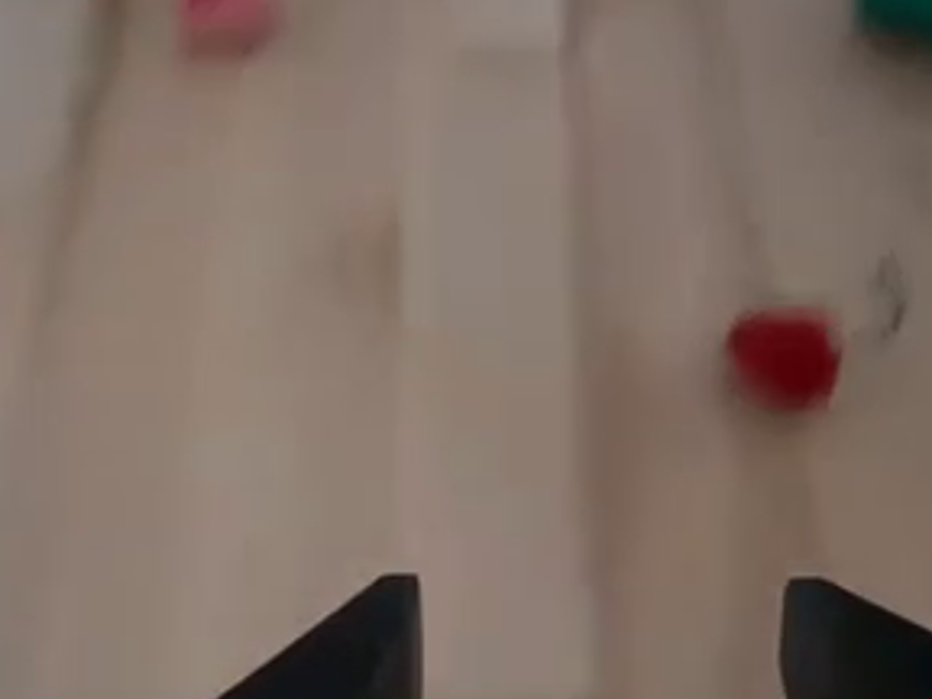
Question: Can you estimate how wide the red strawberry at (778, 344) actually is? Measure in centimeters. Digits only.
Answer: 2.4

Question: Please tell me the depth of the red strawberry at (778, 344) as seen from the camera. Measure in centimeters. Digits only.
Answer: 23.6

